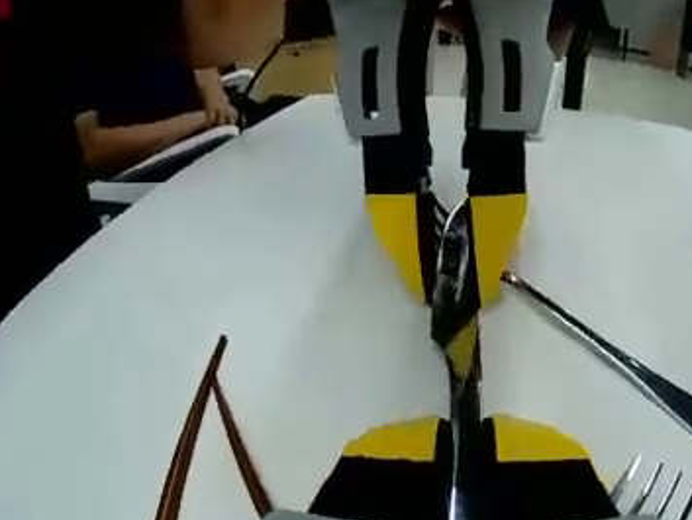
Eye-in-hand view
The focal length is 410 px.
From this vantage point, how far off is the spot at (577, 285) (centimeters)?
approx. 17.2 cm

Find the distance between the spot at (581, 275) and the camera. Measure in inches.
approx. 7.0 in

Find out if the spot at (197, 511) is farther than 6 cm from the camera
yep

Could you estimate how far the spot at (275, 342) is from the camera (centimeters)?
approx. 16.9 cm

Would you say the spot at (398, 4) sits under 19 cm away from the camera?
yep

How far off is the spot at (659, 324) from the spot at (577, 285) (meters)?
approx. 0.045 m

